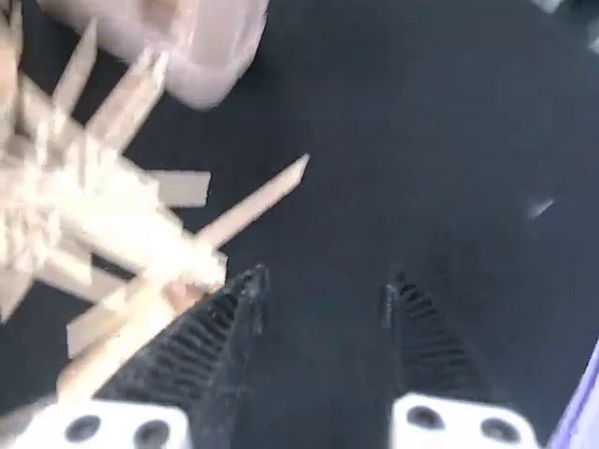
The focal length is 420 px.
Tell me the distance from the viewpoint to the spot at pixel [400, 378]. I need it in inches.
approx. 3.4 in
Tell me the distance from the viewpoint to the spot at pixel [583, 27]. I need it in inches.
approx. 14.9 in
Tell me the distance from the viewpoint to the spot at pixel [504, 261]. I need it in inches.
approx. 14.0 in
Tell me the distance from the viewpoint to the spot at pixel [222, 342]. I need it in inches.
approx. 3.9 in
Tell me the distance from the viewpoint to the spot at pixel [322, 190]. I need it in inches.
approx. 12.5 in
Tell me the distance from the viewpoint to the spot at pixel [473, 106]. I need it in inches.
approx. 13.7 in
